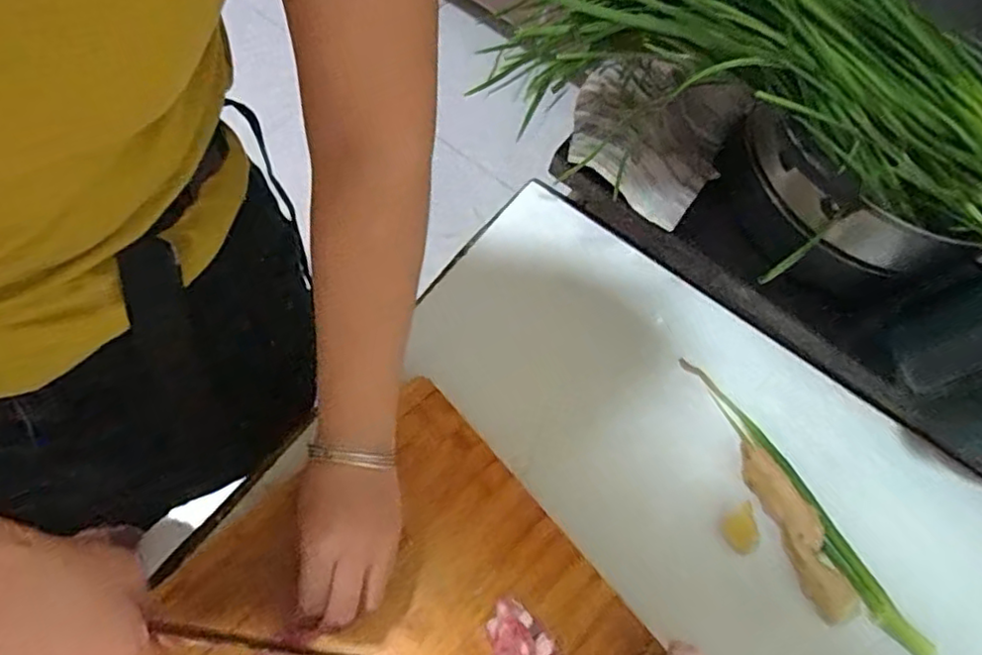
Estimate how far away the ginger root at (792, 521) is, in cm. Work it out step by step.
Opposite edges: (745, 439), (842, 622)
Real span ≈ 17.0 cm
Span in the image = sqrt((842 - 745)^2 + (622 - 439)^2) = 207 px
Focal length ≈ 650 px
Depth = focal length * real span / span in the image = 650 * 17.0 / 207 = 53.4 cm
